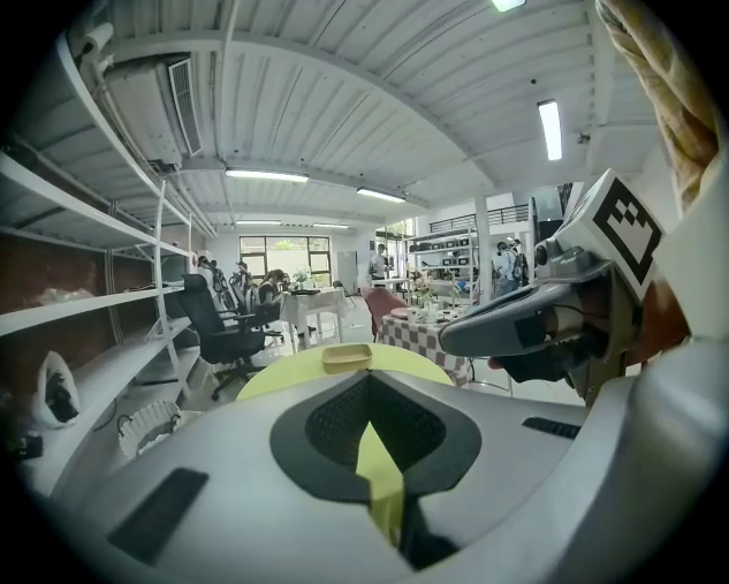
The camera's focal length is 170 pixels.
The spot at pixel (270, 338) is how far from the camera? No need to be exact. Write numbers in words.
Two hundred seventy-eight centimetres
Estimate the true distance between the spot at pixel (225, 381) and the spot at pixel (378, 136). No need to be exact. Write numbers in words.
Three hundred fifty-nine centimetres
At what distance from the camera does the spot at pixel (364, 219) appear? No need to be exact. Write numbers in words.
Five hundred thirty-two centimetres
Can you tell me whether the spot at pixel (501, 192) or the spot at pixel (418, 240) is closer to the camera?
The spot at pixel (501, 192)
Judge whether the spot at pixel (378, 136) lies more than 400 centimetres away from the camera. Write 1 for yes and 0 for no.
0
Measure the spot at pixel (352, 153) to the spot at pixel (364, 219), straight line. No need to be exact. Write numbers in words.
Two hundred ninety-three centimetres
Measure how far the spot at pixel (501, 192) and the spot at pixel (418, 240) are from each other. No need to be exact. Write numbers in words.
Two hundred forty centimetres
